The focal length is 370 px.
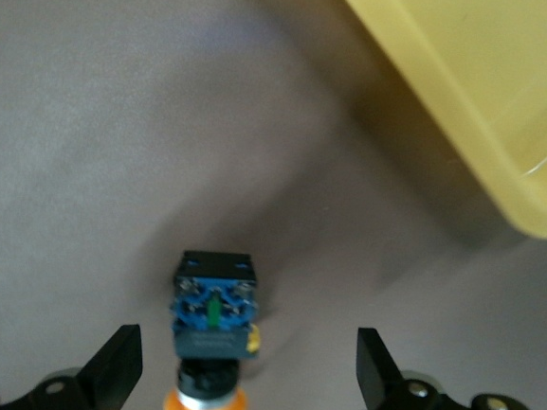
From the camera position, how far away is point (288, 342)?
0.630 ft

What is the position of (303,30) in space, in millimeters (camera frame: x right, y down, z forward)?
(13, -73, 152)

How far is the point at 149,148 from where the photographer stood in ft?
0.52

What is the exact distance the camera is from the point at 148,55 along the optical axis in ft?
0.49

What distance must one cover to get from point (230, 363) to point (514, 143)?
0.556 feet

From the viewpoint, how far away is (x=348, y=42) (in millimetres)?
155

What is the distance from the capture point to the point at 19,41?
0.14 m

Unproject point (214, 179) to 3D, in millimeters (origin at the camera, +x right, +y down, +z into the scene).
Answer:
(-26, -12, 165)

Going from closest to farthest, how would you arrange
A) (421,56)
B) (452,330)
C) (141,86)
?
(421,56), (141,86), (452,330)

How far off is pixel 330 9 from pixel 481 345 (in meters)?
0.20

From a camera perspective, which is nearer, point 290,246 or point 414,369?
point 290,246

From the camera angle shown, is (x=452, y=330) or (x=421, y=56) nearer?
(x=421, y=56)

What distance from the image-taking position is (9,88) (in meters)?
0.15

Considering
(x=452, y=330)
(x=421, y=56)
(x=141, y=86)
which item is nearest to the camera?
(x=421, y=56)

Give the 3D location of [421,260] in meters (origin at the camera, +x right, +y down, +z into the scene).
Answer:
(0.076, 0.029, 0.188)

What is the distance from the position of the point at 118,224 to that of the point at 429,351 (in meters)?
0.18

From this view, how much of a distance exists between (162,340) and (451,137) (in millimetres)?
162

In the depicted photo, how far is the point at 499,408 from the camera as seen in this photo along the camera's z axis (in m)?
0.10

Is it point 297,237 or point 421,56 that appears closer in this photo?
point 421,56

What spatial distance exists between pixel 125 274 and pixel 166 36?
0.11 m

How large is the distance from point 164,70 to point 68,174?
6.1 cm

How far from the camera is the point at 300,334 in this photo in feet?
0.63

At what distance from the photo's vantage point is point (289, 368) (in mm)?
196
